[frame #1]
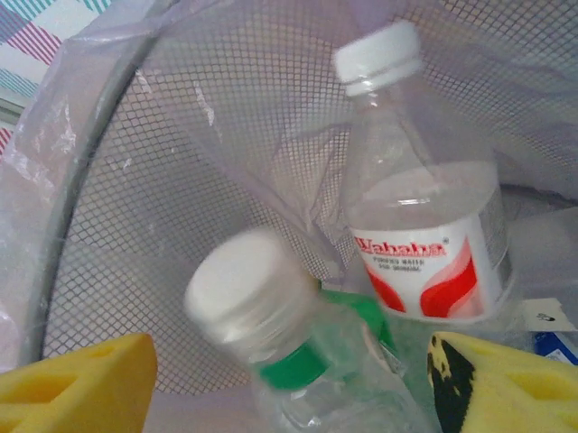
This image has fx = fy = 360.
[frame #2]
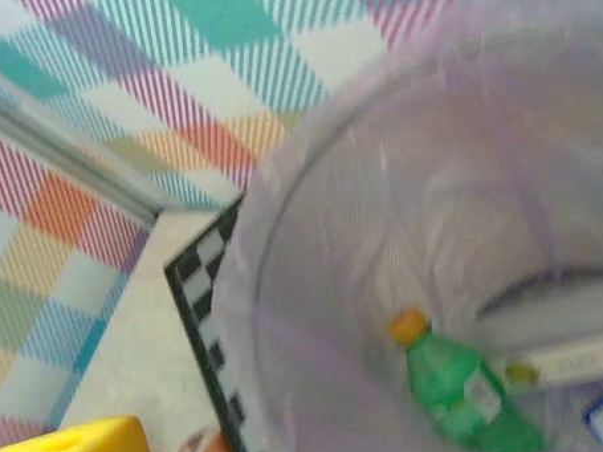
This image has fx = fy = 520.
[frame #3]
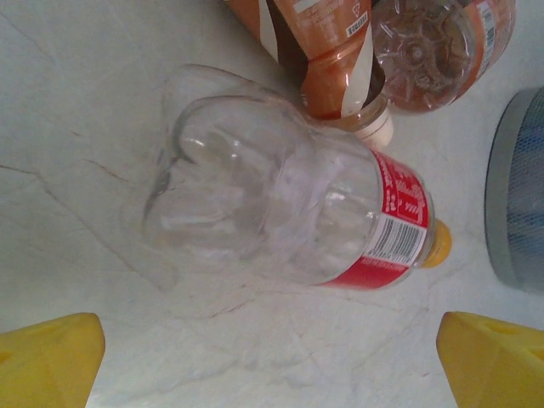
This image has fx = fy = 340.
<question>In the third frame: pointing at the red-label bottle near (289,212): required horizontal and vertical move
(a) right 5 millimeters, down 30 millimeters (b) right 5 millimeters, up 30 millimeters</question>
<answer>b</answer>
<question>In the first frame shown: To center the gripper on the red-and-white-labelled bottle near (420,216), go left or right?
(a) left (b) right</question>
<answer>b</answer>
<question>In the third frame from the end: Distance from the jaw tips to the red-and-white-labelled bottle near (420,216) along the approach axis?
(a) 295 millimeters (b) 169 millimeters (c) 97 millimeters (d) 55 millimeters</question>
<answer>d</answer>
